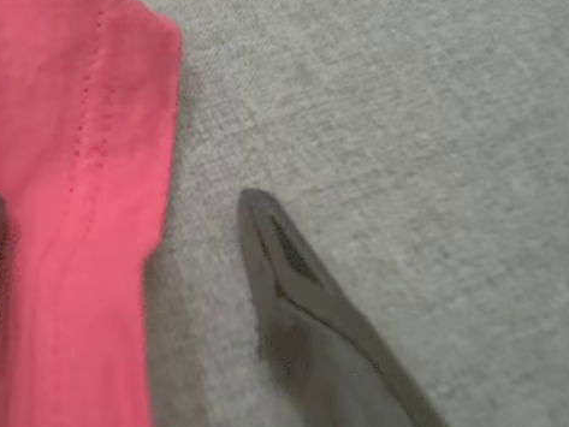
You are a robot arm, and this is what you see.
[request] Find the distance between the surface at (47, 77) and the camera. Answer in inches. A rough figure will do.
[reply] The camera is 4 in from the surface at (47, 77).
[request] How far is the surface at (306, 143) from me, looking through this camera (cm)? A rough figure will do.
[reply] It's 11 cm away.
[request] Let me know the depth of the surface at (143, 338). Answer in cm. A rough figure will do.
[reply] Roughly 9 cm from the viewpoint.
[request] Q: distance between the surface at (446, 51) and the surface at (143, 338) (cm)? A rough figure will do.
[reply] Around 9 cm, point to point.
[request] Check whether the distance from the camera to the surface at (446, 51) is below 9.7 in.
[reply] yes
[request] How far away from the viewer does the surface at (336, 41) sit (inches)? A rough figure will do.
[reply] I'd estimate 5 in.
